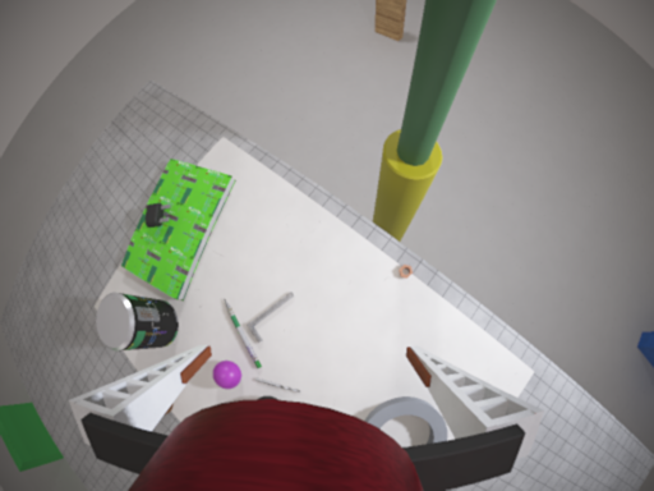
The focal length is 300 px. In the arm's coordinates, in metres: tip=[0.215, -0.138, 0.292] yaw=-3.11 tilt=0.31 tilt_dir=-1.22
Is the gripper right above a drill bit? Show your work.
Drill bit: pixel (279, 385)
Going straight down, the gripper lands at: (336, 332)
Gap right in the picture ≈ -0.077 m
Gap up in the picture ≈ -0.073 m
Picture right, in the arm's axes = (cos(yaw), sin(yaw)) = (cos(-3.11), sin(-3.11)) = (-1.000, -0.032)
Picture up, in the arm's axes = (-sin(yaw), cos(yaw)) = (0.032, -1.000)
Move = gap right · picture right + gap up · picture up = -0.077 · (-1.000, -0.032) + (-0.073) · (0.032, -1.000) = (0.075, 0.075) m
New position = tip + move = (0.215, -0.138) + (0.075, 0.075) = (0.290, -0.063) m
Length of the move = √(0.075² + 0.075²) = 0.106 m
Lined up (within 0.02 m)? 0.106 ≥ 0.02, so no
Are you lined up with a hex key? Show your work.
Hex key: pixel (267, 313)
Going straight down, the gripper lands at: (336, 332)
Gap right in the picture ≈ -0.091 m
Gap up in the picture ≈ 0.024 m
Picture right, in the arm's axes = (cos(yaw), sin(yaw)) = (cos(-3.11), sin(-3.11)) = (-1.000, -0.032)
Picture up, in the arm's axes = (-sin(yaw), cos(yaw)) = (0.032, -1.000)
Move = gap right · picture right + gap up · picture up = -0.091 · (-1.000, -0.032) + 0.024 · (0.032, -1.000) = (0.092, -0.021) m
New position = tip + move = (0.215, -0.138) + (0.092, -0.021) = (0.307, -0.159) m
Length of the move = √(0.092² + (-0.021)²) = 0.094 m
Lined up (within 0.02 m)? 0.094 ≥ 0.02, so no
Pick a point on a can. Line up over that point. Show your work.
Can: pixel (136, 322)
Going straight down, the gripper lands at: (336, 332)
Gap right in the picture ≈ -0.233 m
Gap up in the picture ≈ 0.003 m
Picture right, in the arm's axes = (cos(yaw), sin(yaw)) = (cos(-3.11), sin(-3.11)) = (-1.000, -0.032)
Picture up, in the arm's axes = (-sin(yaw), cos(yaw)) = (0.032, -1.000)
Move = gap right · picture right + gap up · picture up = -0.233 · (-1.000, -0.032) + 0.003 · (0.032, -1.000) = (0.233, 0.004) m
New position = tip + move = (0.215, -0.138) + (0.233, 0.004) = (0.448, -0.134) m
Length of the move = √(0.233² + 0.004²) = 0.233 m
Already lined up (within 0.02 m)? 0.233 ≥ 0.02, so no
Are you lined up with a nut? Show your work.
Nut: pixel (401, 272)
Going straight down, the gripper lands at: (336, 332)
Gap right in the picture ≈ 0.085 m
Gap up in the picture ≈ 0.074 m
Picture right, in the arm's axes = (cos(yaw), sin(yaw)) = (cos(-3.11), sin(-3.11)) = (-1.000, -0.032)
Picture up, in the arm's axes = (-sin(yaw), cos(yaw)) = (0.032, -1.000)
Move = gap right · picture right + gap up · picture up = 0.085 · (-1.000, -0.032) + 0.074 · (0.032, -1.000) = (-0.083, -0.077) m
New position = tip + move = (0.215, -0.138) + (-0.083, -0.077) = (0.132, -0.215) m
Length of the move = √((-0.083)² + (-0.077)²) = 0.113 m
Lined up (within 0.02 m)? 0.113 ≥ 0.02, so no
